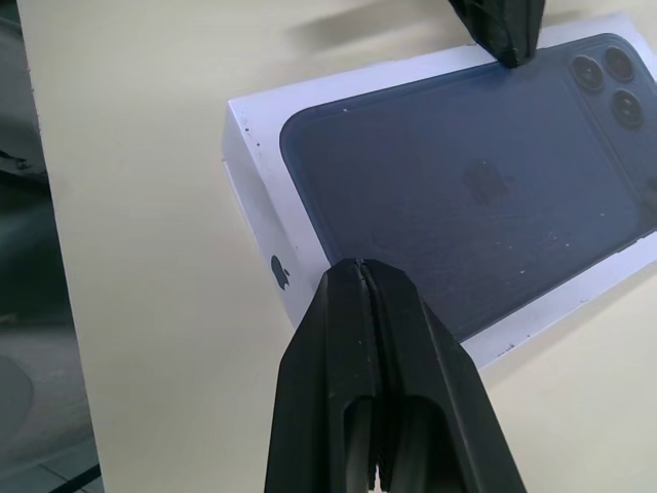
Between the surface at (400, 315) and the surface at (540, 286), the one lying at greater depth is the surface at (540, 286).
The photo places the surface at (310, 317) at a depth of 0.075 m.
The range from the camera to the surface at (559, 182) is 0.127 m.
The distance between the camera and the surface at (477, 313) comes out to 0.106 m.
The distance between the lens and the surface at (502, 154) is 0.122 m.
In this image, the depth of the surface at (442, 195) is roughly 0.112 m.
